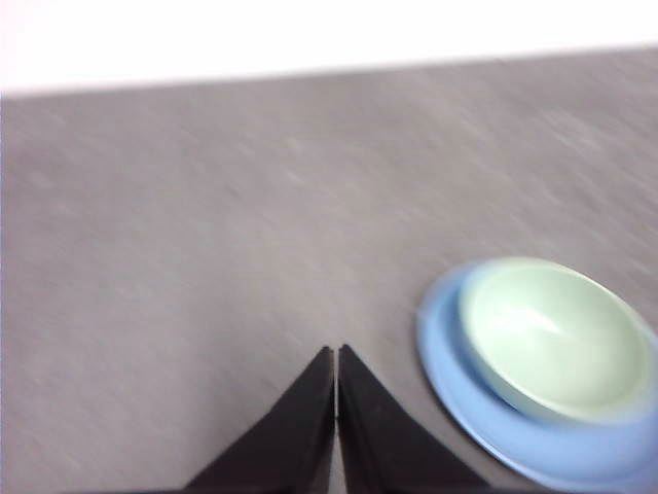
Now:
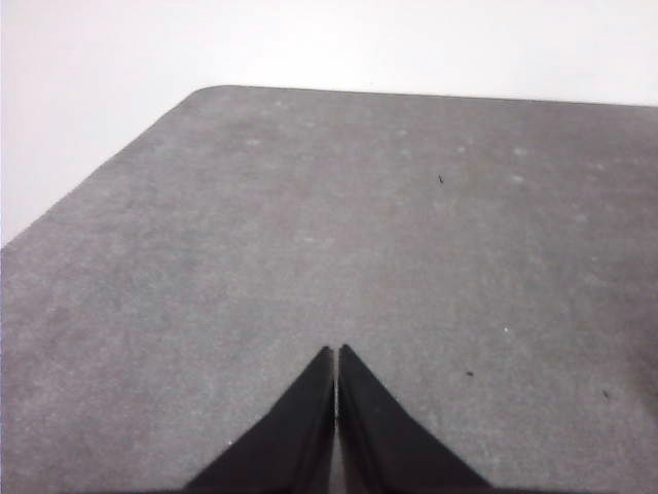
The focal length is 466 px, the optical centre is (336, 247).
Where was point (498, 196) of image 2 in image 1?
[277, 200]
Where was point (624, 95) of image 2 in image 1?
[375, 62]
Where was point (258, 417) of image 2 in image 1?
[110, 471]
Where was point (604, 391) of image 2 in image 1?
hidden
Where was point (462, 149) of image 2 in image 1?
[245, 151]
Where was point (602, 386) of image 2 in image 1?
hidden
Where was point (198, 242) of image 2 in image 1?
[12, 321]
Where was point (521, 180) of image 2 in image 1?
[296, 179]
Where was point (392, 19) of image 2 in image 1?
[151, 15]
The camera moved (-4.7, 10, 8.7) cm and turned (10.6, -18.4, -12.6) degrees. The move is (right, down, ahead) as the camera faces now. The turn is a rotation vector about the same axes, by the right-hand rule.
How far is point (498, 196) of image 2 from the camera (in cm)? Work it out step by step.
Match in image 1: (277, 200)
Lens distortion: small
Without the rotation = (277, 200) rotated by (-10.6, 18.4, 12.6) degrees = (430, 291)
Parallax in y = 291 − 196 = 95 px
Pixels from centre = 291 − 247 = 44 px
Depth = (focal length × move down − pixels from centre × move ahead) / parallax = (466 × 10 − 44 × 8.7) / 95 = (4660 − 382.8) / 95 = 4277.2 / 95 = 45.0 cm
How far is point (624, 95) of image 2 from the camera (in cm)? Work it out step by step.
Match in image 1: (375, 62)
Lens distortion: small
Without the rotation = (375, 62) rotated by (-10.6, 18.4, 12.6) degrees = (561, 174)
Parallax in y = 174 − 95 = 79 px
Pixels from centre = 174 − 247 = -73 px
Depth = (focal length × move down − pixels from centre × move ahead) / parallax = (466 × 10 − (-73) × 8.7) / 79 = (4660 − (-635.1)) / 79 = 5295.1 / 79 = 67.0 cm
